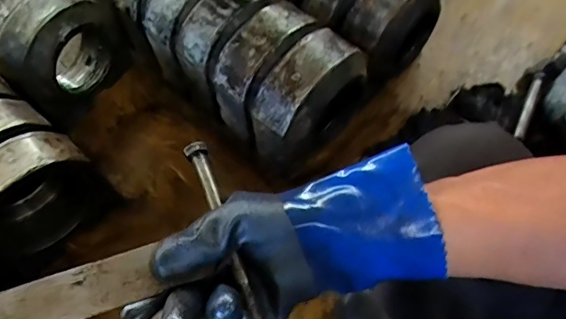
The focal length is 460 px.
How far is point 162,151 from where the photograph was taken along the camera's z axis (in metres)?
0.980

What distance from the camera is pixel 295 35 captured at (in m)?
0.820

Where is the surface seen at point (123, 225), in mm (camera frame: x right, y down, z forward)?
(-313, 129, 899)

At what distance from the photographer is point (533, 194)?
1.028 feet

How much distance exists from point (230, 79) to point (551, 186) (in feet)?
1.915

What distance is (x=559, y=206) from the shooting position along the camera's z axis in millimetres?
305

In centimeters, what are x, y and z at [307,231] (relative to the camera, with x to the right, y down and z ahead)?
(1.6, 4.9, 30.7)

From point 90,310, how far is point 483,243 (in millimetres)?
271

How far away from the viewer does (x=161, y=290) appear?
0.313 metres

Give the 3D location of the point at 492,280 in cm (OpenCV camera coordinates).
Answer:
(15.5, 8.9, 33.7)

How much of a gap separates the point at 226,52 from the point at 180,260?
56.8cm

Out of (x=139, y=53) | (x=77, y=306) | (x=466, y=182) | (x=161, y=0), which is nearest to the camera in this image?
(x=77, y=306)

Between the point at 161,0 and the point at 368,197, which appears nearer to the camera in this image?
the point at 368,197

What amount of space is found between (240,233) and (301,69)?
50.0 cm

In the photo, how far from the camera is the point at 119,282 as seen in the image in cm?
31.3

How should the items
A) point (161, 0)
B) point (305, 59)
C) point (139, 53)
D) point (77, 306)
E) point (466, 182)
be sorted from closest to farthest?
point (77, 306)
point (466, 182)
point (305, 59)
point (161, 0)
point (139, 53)

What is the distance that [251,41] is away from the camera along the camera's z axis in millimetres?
791

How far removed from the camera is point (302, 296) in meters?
0.321

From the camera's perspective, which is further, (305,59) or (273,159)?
(273,159)

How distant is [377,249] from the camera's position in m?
0.314

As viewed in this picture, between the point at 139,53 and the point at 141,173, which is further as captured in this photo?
the point at 139,53

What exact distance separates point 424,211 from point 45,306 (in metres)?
0.260

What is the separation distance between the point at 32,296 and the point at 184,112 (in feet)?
2.541
